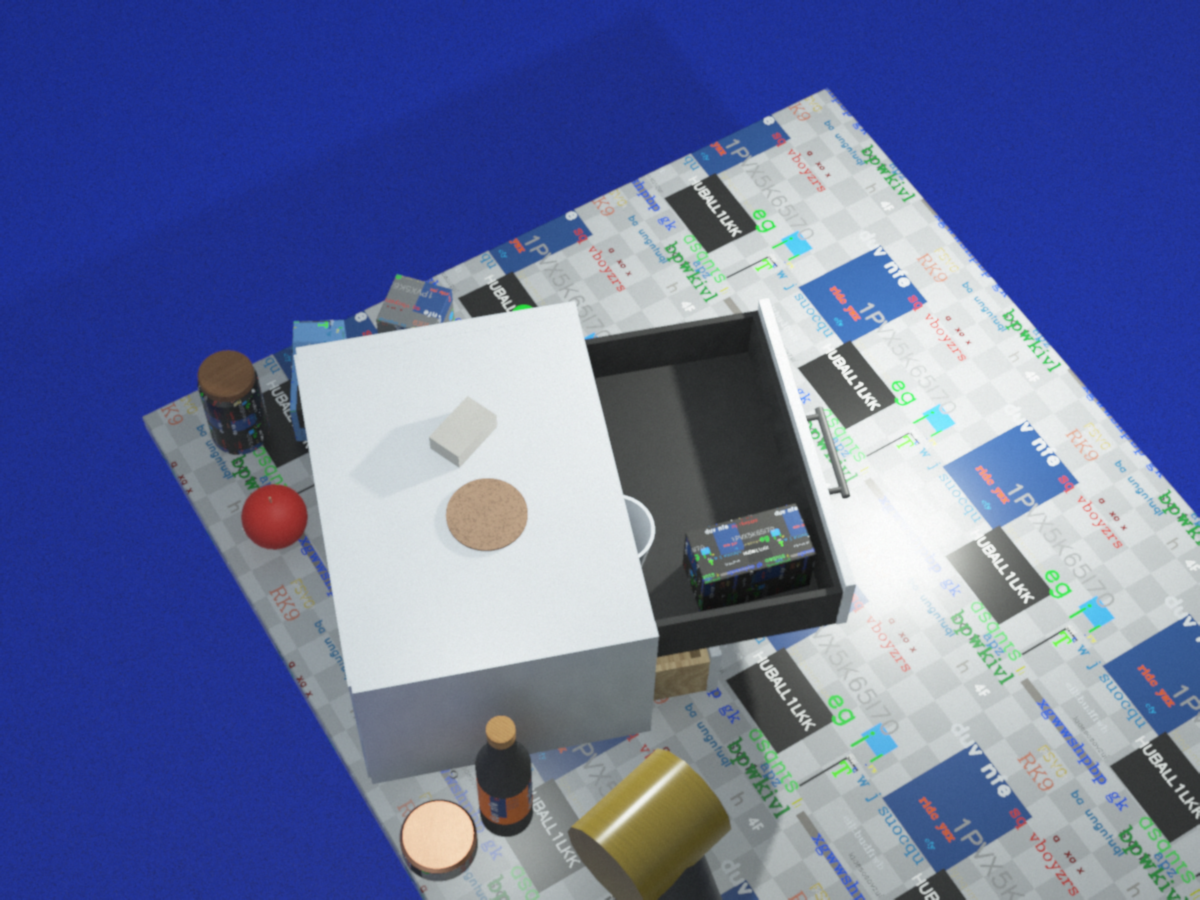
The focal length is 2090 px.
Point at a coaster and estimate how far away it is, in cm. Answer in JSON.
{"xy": [486, 514], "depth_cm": 224.5}
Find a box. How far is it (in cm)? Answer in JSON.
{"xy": [748, 558], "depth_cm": 226.7}
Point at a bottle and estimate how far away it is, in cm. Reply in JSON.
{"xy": [504, 780], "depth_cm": 219.3}
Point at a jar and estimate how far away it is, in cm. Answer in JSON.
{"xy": [233, 402], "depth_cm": 246.9}
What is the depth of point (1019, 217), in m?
3.863
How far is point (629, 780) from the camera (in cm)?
192.1
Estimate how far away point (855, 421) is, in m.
2.606
